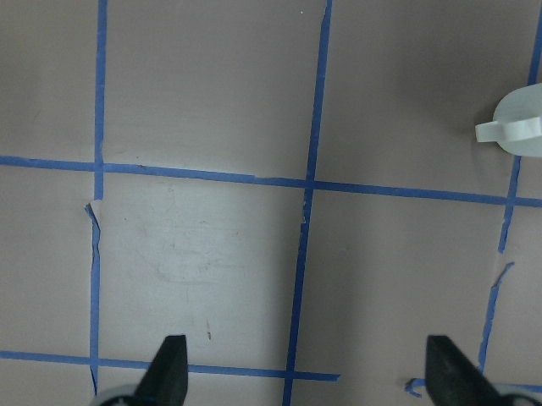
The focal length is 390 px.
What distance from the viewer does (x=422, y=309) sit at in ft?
1.580

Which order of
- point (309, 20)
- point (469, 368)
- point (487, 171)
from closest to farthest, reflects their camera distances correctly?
point (469, 368), point (309, 20), point (487, 171)

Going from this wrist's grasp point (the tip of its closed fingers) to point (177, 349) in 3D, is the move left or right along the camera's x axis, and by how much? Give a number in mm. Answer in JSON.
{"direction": "left", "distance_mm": 45}

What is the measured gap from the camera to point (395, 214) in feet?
1.521

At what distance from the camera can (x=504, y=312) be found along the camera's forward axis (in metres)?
0.486

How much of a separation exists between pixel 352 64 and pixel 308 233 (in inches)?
7.82

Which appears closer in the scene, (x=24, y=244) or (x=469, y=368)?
(x=469, y=368)

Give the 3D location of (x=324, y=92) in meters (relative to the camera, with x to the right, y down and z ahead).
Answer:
(0.056, -0.124, 0.441)

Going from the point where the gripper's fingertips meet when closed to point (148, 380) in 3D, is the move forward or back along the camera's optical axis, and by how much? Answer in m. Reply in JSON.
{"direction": "back", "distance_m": 0.046}

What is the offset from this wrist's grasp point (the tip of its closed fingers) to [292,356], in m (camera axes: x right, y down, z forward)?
(0.010, 0.133, 0.324)

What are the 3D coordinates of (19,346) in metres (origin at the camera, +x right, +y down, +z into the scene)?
(-0.310, 0.175, 0.472)

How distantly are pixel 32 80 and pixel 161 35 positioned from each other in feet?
0.494

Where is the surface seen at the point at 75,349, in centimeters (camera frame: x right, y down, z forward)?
(-24.2, 17.9, 47.5)

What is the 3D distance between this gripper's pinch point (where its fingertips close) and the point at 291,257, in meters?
0.307

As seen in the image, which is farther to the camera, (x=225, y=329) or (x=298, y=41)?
(x=225, y=329)

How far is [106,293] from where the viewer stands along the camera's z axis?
46.6cm

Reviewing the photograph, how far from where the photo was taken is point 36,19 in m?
0.420

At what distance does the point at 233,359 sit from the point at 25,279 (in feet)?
0.866

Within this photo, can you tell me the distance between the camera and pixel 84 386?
0.481m

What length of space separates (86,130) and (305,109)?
0.246m

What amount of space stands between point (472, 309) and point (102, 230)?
1.500 ft

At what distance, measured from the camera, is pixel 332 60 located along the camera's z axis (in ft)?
1.430

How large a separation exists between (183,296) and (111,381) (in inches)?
5.63

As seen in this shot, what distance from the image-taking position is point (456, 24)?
435mm

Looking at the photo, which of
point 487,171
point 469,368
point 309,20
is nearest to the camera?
point 469,368

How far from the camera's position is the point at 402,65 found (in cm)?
43.9

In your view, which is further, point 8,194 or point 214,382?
point 214,382
